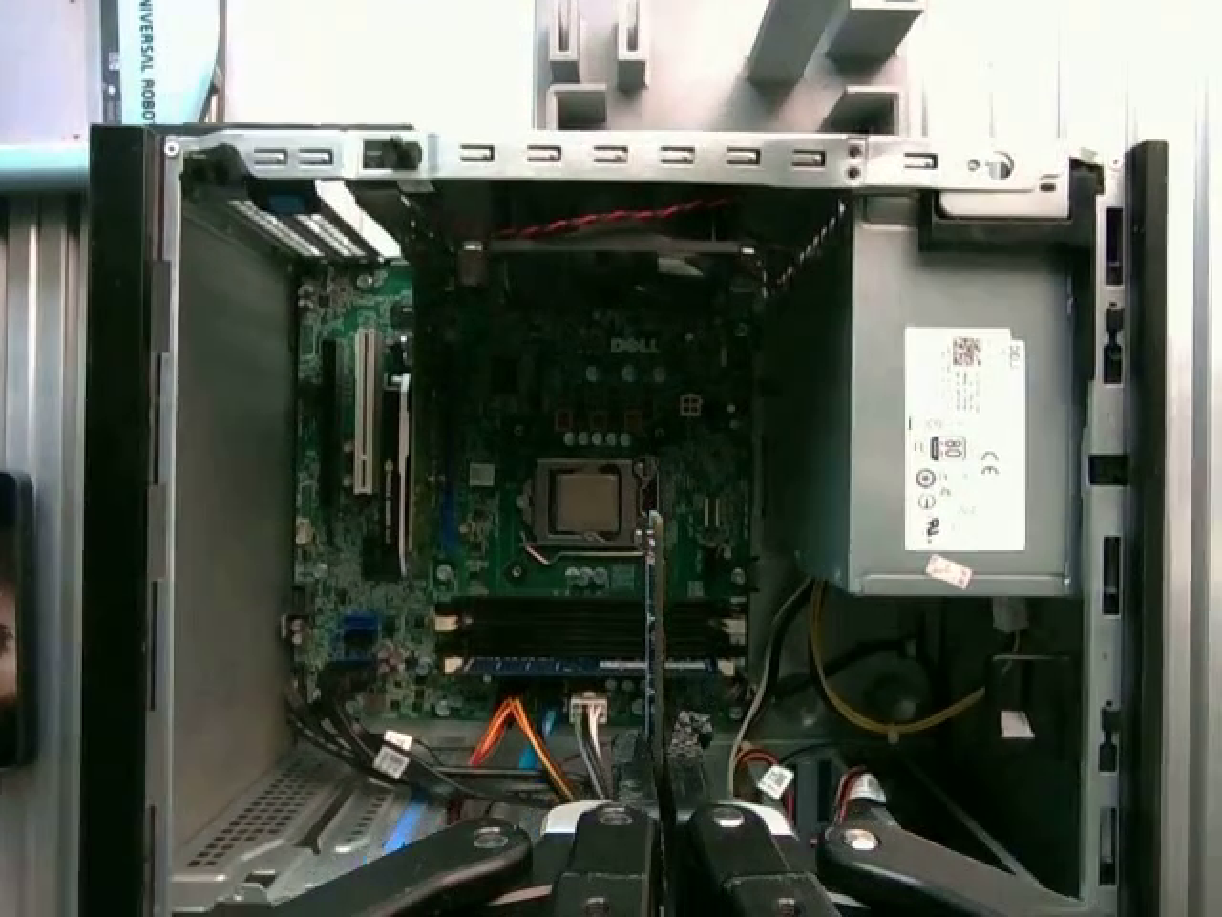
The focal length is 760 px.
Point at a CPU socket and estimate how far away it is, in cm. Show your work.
Position in the image: (587, 501)
Edges: (533, 502), (638, 506)
Size in pixels = √((638 - 533)² + (506 - 502)²) = 105 px
True size ≈ 5.5 cm
Distance = focal length · true size / size in pixels = 760 · 5.5 / 105 = 39.8 cm
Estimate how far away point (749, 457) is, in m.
0.404
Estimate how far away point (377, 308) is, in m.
0.402
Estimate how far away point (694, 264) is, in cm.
31.5
